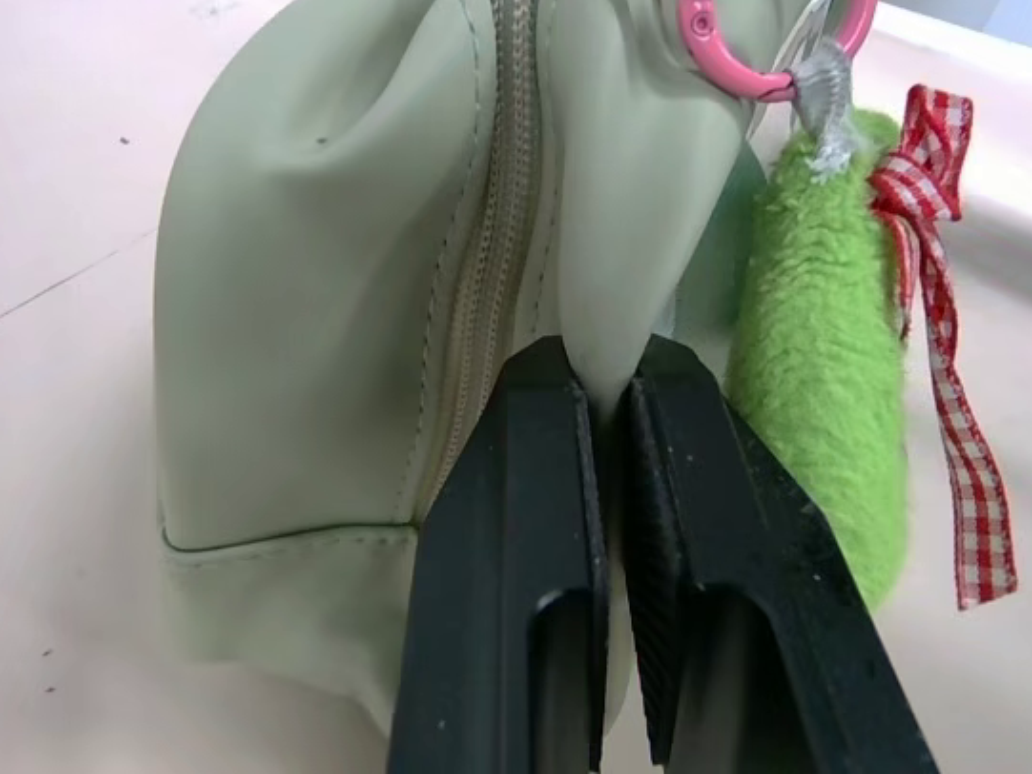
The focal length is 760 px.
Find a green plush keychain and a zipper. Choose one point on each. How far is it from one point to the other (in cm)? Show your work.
Green plush keychain: pixel (859, 191), depth ≈ 9.6 cm
Zipper: pixel (477, 346), depth ≈ 10.6 cm
Offset in the image plane ≈ 5.3 cm
Depth offset = 10.6 - 9.6 = 1.0 cm
Straight-line distance = sqrt(offset in the image plane^2 + depth offset^2) = sqrt(5.3^2 + 1.0^2) = 5.4 cm
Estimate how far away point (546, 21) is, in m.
0.092
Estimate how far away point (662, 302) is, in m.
0.084
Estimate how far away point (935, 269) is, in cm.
9.9
